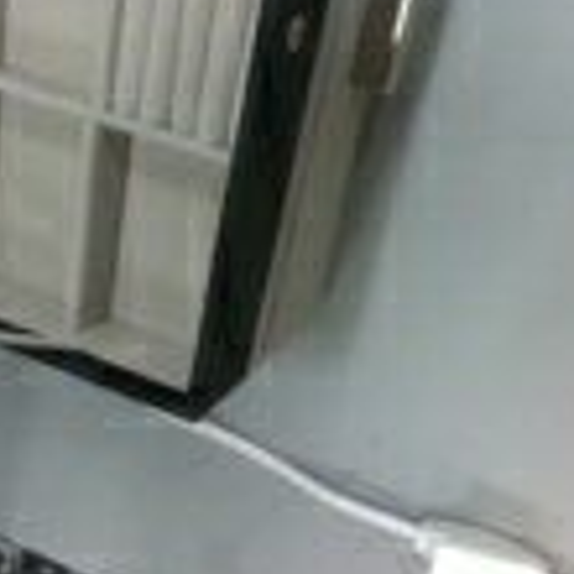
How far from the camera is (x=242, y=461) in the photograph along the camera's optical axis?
0.402 meters

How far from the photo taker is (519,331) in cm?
32.3

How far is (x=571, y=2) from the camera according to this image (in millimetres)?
284

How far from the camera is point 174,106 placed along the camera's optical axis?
0.820 ft

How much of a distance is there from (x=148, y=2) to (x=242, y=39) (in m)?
0.032

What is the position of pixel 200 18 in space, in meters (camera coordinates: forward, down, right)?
(0.239, -0.079, -0.025)

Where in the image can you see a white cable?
(305, 482)

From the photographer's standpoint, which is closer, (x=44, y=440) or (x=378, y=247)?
(x=378, y=247)

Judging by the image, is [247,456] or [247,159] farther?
[247,456]

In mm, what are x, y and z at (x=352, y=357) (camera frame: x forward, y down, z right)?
(357, 32, 30)

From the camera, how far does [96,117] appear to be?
256mm

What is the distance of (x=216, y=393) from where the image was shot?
26.6cm

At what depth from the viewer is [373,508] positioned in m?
0.367

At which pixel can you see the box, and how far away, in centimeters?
(174, 164), 27.1 centimeters

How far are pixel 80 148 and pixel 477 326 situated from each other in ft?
0.564

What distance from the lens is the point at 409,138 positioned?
12.53 inches

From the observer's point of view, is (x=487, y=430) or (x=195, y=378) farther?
(x=487, y=430)

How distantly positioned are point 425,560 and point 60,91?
249 millimetres

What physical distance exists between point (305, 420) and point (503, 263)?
4.84 inches
